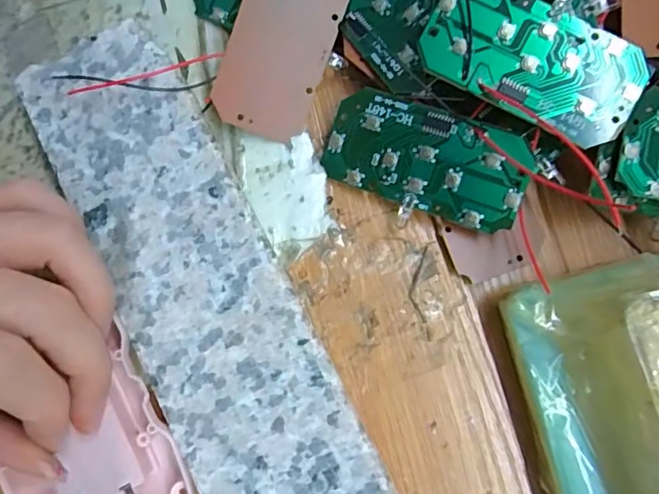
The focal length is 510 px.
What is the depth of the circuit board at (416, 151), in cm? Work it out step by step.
Opposite edges: (331, 126), (524, 193)
Real size: about 7.6 cm
Size in pixels = sqrt((524 - 331)^2 + (193 - 126)^2) = 204 px
Distance = focal length * real size / size in pixels = 510 * 7.6 / 204 = 19.0 cm
